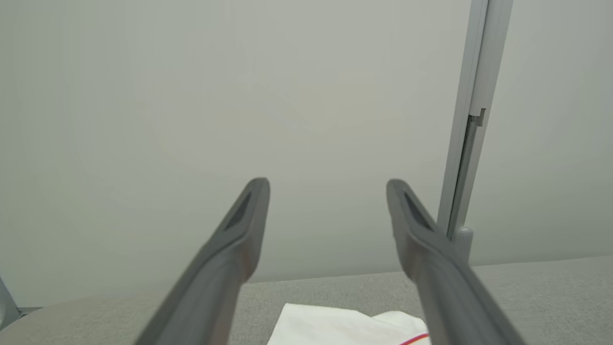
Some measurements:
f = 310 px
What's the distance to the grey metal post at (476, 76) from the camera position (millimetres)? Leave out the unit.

504

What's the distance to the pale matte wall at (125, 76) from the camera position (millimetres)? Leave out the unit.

539

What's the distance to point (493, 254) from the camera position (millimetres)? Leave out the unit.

644

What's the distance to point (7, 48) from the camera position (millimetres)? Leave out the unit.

530

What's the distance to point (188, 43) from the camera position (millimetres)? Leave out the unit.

513

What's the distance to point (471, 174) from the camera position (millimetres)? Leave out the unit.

578

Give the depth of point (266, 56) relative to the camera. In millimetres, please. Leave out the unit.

515

